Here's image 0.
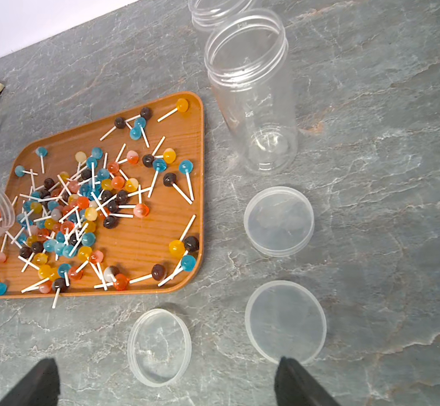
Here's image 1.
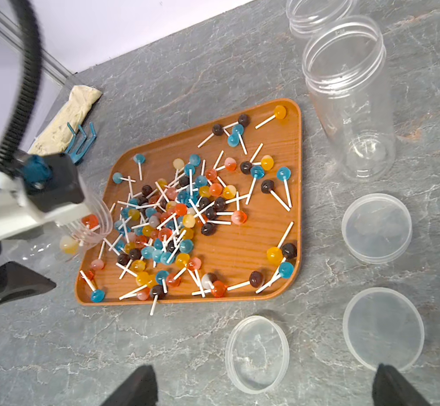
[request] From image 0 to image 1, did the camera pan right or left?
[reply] left
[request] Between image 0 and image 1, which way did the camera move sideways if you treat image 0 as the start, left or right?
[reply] left
